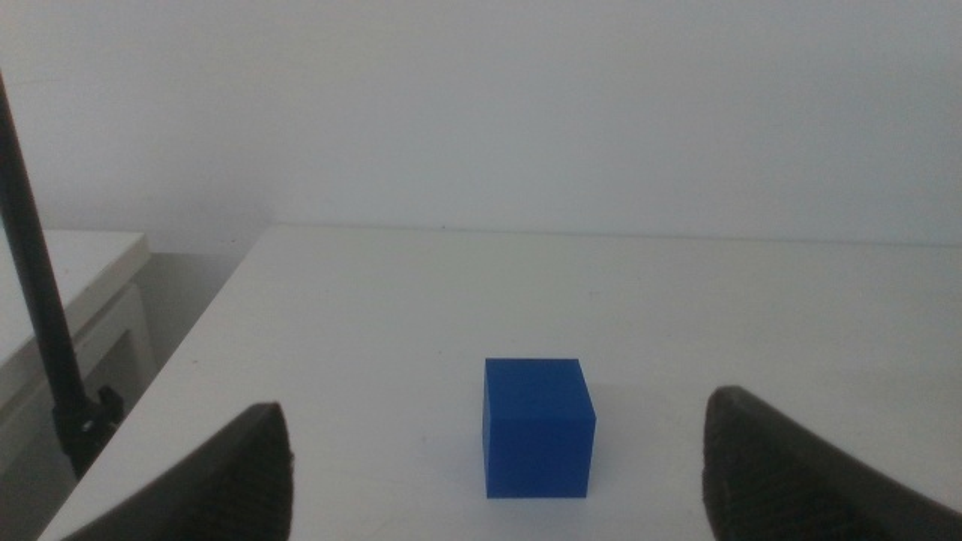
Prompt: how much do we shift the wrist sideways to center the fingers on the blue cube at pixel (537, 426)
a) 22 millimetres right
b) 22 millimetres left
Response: a

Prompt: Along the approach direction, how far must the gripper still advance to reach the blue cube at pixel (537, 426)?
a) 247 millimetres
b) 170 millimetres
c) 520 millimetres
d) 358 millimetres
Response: b

